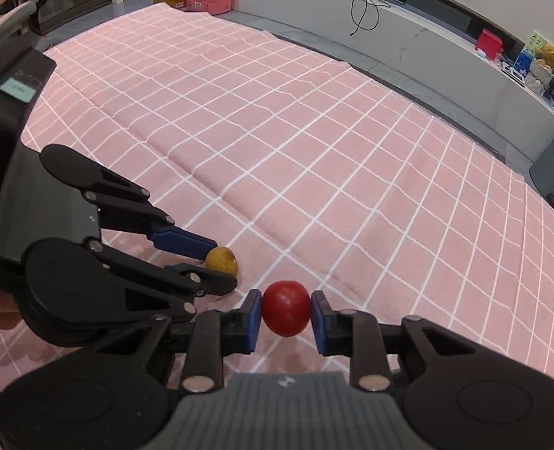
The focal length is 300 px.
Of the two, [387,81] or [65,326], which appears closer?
[65,326]

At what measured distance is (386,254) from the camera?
0.247m

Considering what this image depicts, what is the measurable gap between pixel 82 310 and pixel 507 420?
0.129 m

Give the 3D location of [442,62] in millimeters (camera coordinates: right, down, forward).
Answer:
(788, -790, 1124)

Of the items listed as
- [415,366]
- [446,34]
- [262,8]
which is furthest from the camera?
[262,8]

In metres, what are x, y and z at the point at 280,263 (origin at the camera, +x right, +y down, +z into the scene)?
(0.003, 0.030, 0.232)

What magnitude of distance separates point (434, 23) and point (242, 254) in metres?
1.673

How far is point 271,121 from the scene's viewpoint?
1.068ft

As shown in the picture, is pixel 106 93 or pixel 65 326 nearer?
pixel 65 326

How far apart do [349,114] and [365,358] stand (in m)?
0.341

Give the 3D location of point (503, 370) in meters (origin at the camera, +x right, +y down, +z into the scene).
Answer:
(0.050, 0.032, 0.046)

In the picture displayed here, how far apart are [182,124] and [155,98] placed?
0.076 meters

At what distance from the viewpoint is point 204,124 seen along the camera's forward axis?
1.021 feet

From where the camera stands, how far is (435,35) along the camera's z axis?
105.5 centimetres

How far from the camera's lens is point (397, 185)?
293 millimetres

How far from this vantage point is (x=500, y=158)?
42.01 inches

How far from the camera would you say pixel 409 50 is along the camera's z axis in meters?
1.190

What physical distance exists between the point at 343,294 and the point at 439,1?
171.6cm

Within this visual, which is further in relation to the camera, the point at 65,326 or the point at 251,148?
the point at 251,148

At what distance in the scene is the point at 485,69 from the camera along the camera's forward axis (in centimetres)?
99.9

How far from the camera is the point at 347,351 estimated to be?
99 millimetres

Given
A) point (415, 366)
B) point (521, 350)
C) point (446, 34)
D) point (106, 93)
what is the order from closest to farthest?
point (415, 366), point (521, 350), point (106, 93), point (446, 34)

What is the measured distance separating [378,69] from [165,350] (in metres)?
1.568
